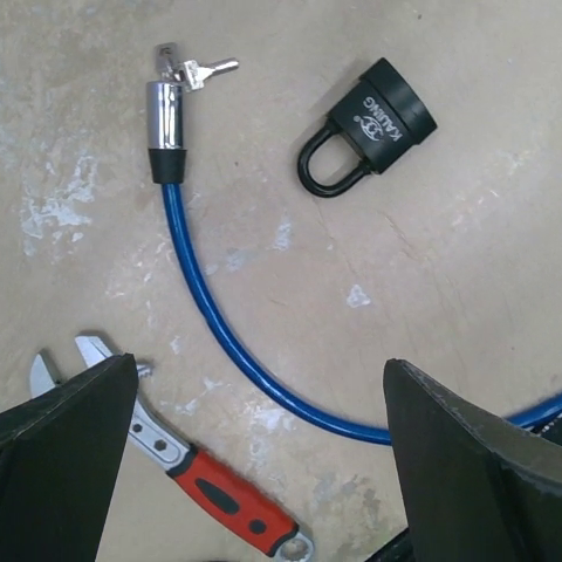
If something struck the small black padlock @ <382, 117> on its left as seen in the photo, would the small black padlock @ <382, 117> move toward the middle or the edge of the frame? the edge
If every pixel's y is replaced by the image height minus y, which side of the small black padlock @ <382, 117> does the red-handled wrench @ <227, 497> land on, right or left? left
